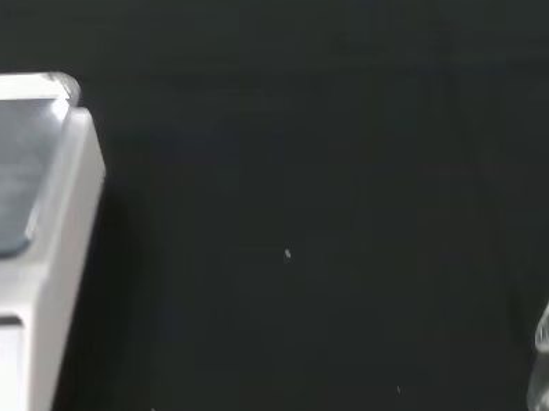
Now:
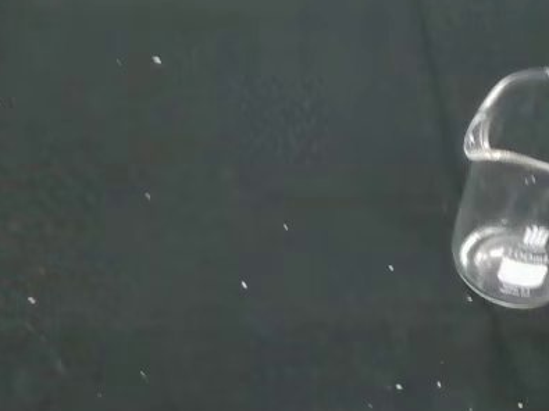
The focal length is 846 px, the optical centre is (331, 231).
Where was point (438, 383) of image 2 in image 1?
out of view
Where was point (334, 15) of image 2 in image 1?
[419, 209]
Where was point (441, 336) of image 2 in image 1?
out of view
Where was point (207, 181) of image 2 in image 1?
[337, 354]
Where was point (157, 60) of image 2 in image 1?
[289, 255]
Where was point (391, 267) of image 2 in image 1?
out of view
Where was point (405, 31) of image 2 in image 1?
[476, 220]
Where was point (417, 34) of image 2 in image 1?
[486, 222]
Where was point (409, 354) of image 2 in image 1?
out of view
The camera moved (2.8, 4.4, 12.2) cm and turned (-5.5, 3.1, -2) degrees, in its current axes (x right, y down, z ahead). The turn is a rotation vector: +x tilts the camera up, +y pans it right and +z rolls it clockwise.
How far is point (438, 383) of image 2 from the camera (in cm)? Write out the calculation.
In image 1: out of view, so can't triangulate
Depth by eye ~ 30.1 cm
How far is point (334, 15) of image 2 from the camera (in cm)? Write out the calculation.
In image 1: (419, 209)
Lens distortion: small
Without the rotation = (419, 209) rotated by (5.5, -3.1, 2) degrees = (376, 130)
Shift in y = 130 - 15 = 115 px
Pixels from centre = 130 - 231 = -101 px
Depth = (focal length * move down - pixels from centre * move ahead) / shift = (846 * 4.4 - (-101) * 12.2) / 115 = (3722.4 - (-1232.2)) / 115 = 4954.6 / 115 = 43.1 cm
